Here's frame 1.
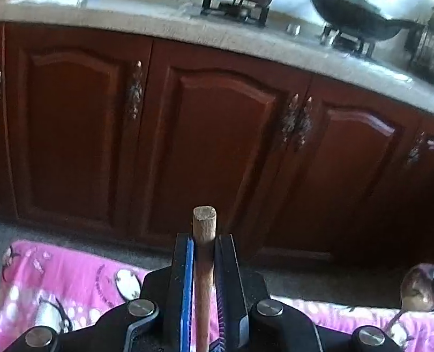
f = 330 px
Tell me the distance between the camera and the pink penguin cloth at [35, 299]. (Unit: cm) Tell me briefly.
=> Roughly 32.8cm.
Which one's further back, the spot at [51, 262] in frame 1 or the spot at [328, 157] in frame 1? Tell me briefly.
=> That's the spot at [328, 157] in frame 1.
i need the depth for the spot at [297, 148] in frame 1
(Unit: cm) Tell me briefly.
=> The spot at [297, 148] in frame 1 sits about 88.7cm away.
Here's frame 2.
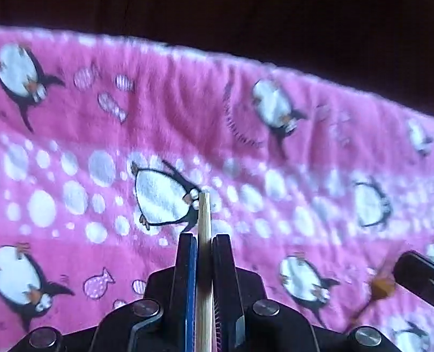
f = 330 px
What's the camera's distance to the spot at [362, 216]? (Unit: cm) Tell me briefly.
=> That's 27.9cm.
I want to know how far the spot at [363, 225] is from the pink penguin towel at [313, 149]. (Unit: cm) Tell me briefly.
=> Approximately 8.5cm.
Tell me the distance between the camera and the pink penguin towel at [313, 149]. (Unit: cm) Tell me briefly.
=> That's 27.0cm.
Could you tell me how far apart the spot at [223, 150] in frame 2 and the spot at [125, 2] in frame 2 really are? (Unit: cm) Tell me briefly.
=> Around 65.4cm.
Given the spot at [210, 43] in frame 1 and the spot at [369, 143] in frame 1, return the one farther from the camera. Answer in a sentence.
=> The spot at [369, 143] in frame 1 is the more distant one.
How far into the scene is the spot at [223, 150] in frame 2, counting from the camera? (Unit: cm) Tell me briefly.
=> 24.5cm from the camera.
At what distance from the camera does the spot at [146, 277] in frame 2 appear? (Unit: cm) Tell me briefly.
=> The spot at [146, 277] in frame 2 sits about 19.2cm away.
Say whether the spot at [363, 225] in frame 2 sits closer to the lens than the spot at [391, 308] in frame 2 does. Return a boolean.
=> False
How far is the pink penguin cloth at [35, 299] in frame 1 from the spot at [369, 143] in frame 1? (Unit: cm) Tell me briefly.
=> approx 89.6cm
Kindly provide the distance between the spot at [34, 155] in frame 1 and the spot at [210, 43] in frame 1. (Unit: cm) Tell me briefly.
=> Roughly 59.7cm in a straight line.
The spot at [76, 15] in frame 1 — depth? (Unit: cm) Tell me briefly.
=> I'd say 64.6cm.
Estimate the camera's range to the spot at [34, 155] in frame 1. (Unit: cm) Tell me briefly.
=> About 86.3cm from the camera.
